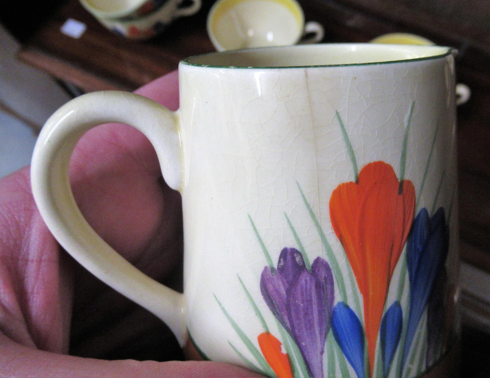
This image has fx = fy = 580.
1. If I'm looking through this camera, how far away is the mug handle seen at column 69, row 212 (inches)? Answer in JSON.
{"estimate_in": 5.8}
2. How far into the scene is the spot at pixel column 418, row 66, counting from the camera (inches)? Answer in JSON.
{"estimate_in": 4.7}
3. Is the camera more than 11 in away from the spot at pixel column 298, row 188? Answer in JSON.
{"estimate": false}
4. what depth is the spot at pixel column 265, row 231 at
[inches] Answer in JSON.
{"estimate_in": 5.0}
